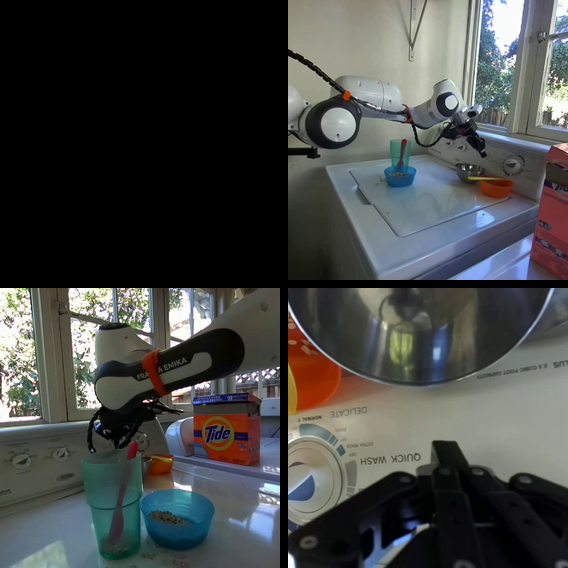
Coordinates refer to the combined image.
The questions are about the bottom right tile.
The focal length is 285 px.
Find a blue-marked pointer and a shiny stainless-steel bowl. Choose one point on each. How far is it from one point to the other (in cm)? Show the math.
Blue-marked pointer: at (303, 482), depth ≈ 21.0 cm
Shiny stainless-steel bowl: at (420, 346), depth ≈ 16.7 cm
Offset across the image ≈ 12.0 cm
Depth offset = 21.0 − 16.7 = 4.3 cm
Total distance = √(offset across the image² + depth offset²) = √(12.0² + 4.3²) = 12.7 cm
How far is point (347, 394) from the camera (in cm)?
22.8
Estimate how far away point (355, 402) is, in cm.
22.4
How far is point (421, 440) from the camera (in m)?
0.203
